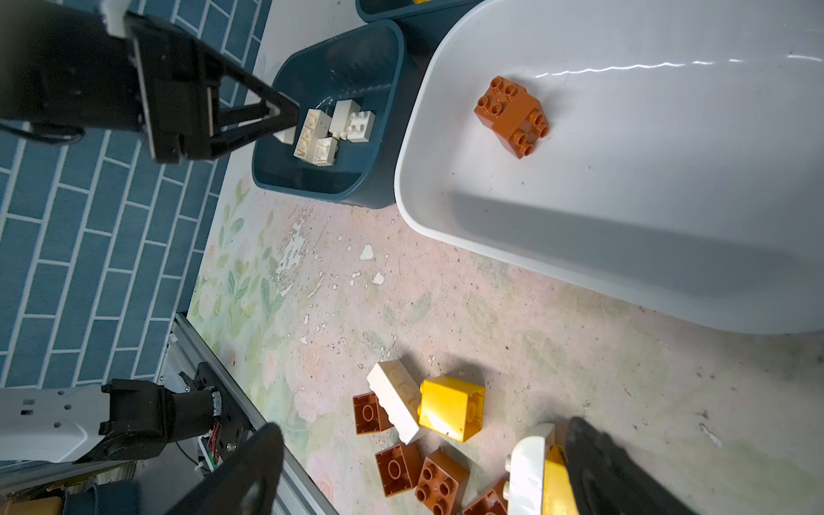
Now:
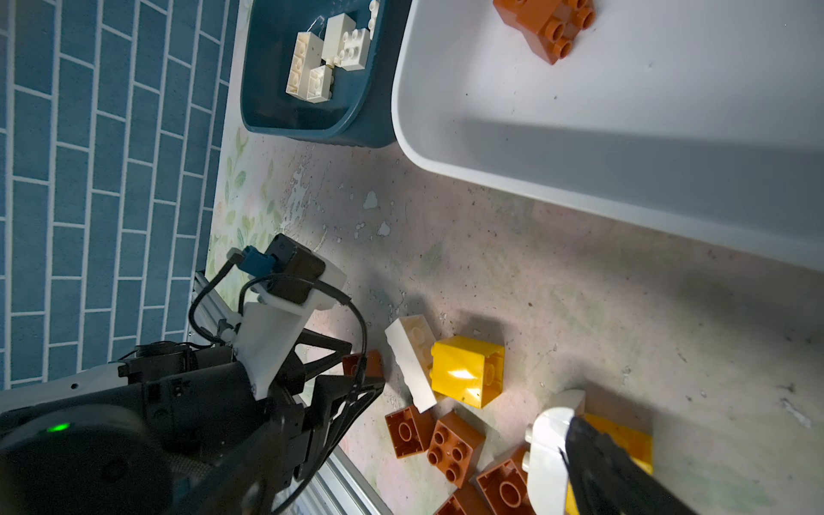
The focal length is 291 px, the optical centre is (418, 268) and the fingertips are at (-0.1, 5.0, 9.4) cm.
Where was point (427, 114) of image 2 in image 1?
[422, 185]
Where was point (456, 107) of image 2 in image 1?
[445, 182]
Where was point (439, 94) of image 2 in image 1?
[432, 170]
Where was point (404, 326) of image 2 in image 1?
[384, 369]
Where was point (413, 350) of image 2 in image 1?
[394, 390]
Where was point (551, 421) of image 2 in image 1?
[526, 449]
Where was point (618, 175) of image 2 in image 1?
[572, 246]
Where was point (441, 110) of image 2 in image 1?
[433, 184]
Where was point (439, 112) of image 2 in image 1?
[432, 185]
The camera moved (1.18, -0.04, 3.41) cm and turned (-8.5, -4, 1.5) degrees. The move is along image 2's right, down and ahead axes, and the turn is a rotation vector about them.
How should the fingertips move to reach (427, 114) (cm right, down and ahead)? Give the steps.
Match in image 1: (422, 185)
Lens distortion: small, but non-square pixels can throw off triangulation
Depth ≈ 20.1 cm
Right of the camera ≈ 0.7 cm
Down from the camera ≈ -10.0 cm
Offset = (right, down, depth) − fingertips = (0.7, -10.0, 20.1) − (-0.1, 5.0, 9.4) = (0.8, -15.0, 10.7) cm
Between the fingers? no
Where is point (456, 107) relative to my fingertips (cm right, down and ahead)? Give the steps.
Match in image 1: (445, 182)
Lens distortion: small, but non-square pixels can throw off triangulation
Depth ≈ 22.0 cm
Right of the camera ≈ 2.9 cm
Down from the camera ≈ -11.5 cm
Offset = (right, down, depth) − fingertips = (2.9, -11.5, 22.0) − (-0.1, 5.0, 9.4) = (3.0, -16.5, 12.6) cm
Between the fingers? no
